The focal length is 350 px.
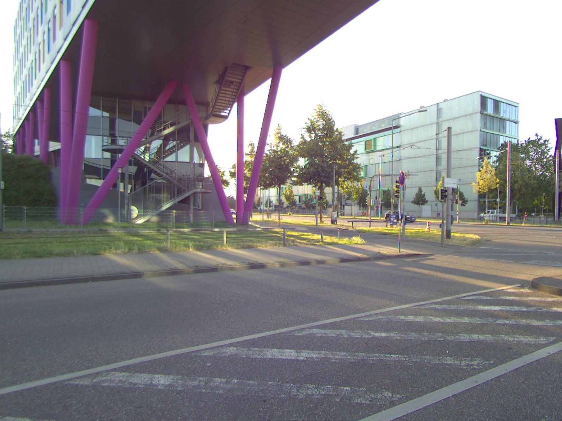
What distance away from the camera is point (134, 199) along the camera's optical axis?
3442 centimetres

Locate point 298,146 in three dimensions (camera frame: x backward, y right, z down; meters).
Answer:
(-40.45, 2.05, -7.23)

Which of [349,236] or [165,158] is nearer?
[349,236]

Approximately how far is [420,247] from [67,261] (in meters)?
13.6

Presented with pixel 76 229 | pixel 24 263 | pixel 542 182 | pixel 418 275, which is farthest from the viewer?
pixel 542 182

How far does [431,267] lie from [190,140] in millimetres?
27959

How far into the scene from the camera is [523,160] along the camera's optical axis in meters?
67.3

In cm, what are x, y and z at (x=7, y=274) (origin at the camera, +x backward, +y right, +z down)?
(-800, -601, 137)

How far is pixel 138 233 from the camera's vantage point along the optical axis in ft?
66.0

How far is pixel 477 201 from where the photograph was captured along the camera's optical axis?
2834 inches

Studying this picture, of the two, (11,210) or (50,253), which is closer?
(50,253)

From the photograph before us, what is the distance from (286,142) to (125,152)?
24.7 m

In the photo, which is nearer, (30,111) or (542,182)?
(30,111)

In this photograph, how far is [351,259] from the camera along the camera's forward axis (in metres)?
11.6

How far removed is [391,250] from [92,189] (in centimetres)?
3009

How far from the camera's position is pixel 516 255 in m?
12.3

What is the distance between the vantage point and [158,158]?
35.7 m

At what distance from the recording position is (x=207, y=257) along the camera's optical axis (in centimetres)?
1082

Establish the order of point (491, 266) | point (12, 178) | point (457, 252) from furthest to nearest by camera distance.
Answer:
point (12, 178)
point (457, 252)
point (491, 266)

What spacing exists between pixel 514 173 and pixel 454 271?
5963cm

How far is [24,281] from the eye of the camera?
7567mm

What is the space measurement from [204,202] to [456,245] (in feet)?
88.3

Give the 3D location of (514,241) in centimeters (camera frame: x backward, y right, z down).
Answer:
(-1764, 1239, 158)
